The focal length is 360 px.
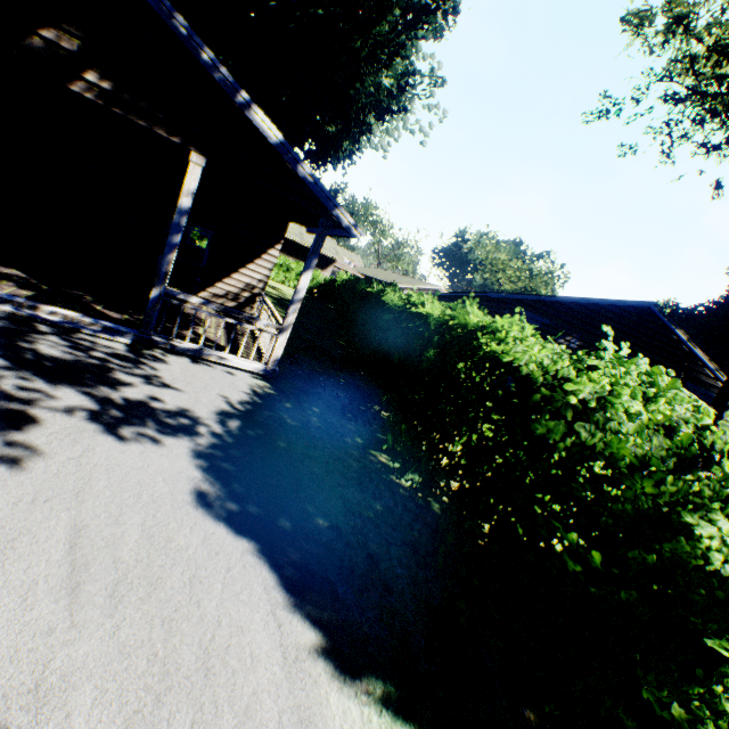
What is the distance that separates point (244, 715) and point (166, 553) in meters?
1.36

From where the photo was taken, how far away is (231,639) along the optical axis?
8.59ft

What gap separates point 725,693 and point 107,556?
422 centimetres

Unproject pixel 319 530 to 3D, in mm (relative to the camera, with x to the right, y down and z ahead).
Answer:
(-505, 1861, 4094)

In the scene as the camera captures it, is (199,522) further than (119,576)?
Yes

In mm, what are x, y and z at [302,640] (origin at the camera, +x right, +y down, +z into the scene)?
(-481, 2140, 2824)

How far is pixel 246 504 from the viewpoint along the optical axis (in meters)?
4.01

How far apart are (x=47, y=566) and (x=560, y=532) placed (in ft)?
11.9

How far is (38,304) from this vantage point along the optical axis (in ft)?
20.6

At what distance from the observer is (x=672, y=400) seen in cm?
262

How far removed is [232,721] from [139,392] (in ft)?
14.3

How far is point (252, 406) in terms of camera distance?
643cm

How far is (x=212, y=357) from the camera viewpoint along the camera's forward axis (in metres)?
7.46

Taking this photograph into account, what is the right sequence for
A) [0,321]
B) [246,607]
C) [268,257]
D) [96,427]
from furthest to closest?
[268,257], [0,321], [96,427], [246,607]

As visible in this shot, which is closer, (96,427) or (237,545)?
(237,545)

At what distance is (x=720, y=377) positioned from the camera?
606 inches

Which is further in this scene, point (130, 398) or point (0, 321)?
point (0, 321)

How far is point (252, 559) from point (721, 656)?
354 centimetres

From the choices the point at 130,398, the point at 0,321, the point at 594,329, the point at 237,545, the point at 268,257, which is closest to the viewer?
the point at 237,545

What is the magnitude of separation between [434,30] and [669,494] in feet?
69.4

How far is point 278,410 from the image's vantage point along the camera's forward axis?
22.0 ft

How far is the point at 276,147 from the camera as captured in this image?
626 cm

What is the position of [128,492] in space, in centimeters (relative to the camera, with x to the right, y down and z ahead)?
(-226, 123, 349)
